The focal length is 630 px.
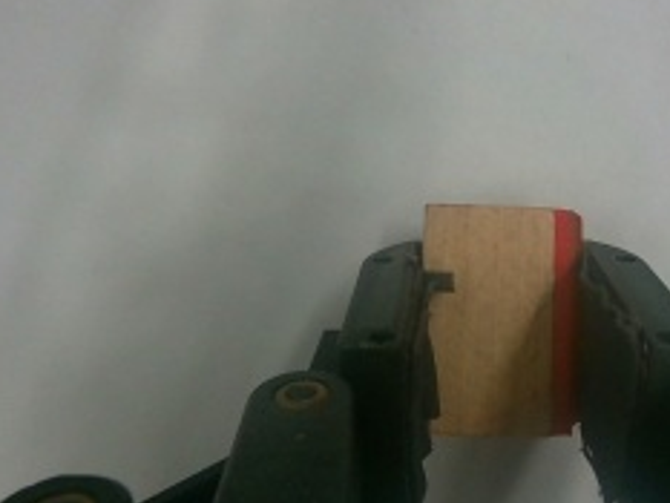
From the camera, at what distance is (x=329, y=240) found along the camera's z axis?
12.4cm

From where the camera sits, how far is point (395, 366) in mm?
69

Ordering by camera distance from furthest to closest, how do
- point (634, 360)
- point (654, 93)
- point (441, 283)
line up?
point (654, 93) > point (441, 283) > point (634, 360)

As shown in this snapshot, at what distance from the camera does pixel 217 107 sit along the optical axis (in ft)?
0.433

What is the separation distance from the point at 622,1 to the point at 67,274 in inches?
4.86

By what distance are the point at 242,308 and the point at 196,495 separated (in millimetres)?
60

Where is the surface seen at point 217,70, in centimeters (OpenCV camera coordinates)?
(-2.3, -3.6, 13.3)

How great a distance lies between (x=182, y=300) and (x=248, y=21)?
0.058 meters

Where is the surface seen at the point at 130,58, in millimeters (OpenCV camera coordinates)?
(-40, -39, 136)

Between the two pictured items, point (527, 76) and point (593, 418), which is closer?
point (593, 418)

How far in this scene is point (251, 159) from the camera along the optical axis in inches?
5.09

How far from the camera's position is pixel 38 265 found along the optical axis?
5.26 inches

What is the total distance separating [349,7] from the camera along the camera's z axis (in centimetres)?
13.0

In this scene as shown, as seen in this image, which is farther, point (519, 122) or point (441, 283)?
point (519, 122)

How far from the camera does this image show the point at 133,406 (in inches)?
4.98

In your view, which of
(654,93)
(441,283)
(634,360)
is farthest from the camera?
(654,93)

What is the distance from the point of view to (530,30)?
0.404 ft

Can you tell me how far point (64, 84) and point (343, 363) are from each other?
9.8 cm

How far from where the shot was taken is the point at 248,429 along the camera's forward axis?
0.209 ft

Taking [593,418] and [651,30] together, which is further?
[651,30]

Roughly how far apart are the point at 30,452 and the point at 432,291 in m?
0.090

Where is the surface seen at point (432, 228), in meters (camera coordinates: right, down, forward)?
(0.014, -0.003, 0.086)

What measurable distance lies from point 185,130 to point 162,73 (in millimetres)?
13
